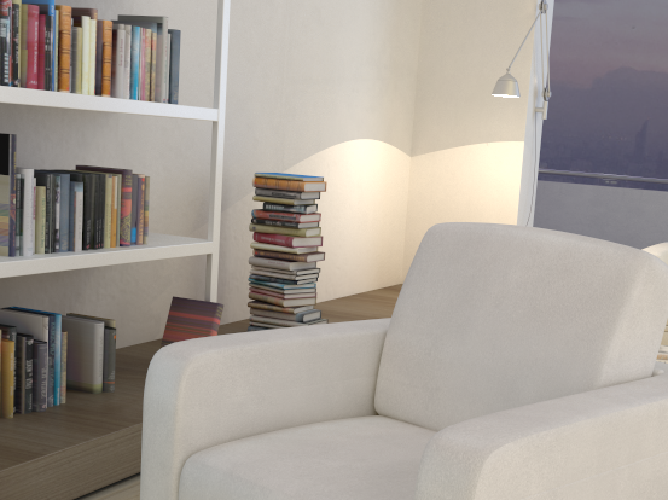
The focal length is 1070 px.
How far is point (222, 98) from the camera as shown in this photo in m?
3.84

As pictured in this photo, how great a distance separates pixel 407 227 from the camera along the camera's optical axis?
6.62 m

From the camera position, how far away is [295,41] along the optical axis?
5178mm

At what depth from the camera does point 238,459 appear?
2.15 m

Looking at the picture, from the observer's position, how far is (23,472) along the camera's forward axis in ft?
8.97

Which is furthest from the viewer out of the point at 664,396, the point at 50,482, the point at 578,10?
the point at 578,10

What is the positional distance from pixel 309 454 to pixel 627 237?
314 inches

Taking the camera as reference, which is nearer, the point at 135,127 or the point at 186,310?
the point at 186,310

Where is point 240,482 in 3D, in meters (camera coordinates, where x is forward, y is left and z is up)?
(2.07, 0.18, -0.45)

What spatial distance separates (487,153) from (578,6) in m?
7.34

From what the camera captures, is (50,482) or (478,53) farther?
(478,53)

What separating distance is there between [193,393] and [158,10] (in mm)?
2362

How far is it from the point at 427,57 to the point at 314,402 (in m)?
4.34

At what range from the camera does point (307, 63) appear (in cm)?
531

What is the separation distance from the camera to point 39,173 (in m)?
3.20

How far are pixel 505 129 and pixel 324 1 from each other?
1478mm

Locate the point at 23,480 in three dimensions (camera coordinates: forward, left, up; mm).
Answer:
(2738, 781, -582)

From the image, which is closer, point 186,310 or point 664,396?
point 664,396

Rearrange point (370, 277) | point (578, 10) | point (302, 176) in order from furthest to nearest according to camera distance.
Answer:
point (578, 10)
point (370, 277)
point (302, 176)

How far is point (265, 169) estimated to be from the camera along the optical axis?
5047 millimetres

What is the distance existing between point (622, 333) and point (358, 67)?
385cm

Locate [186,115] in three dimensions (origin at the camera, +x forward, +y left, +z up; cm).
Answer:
(365, 49, 44)

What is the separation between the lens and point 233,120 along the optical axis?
4768mm
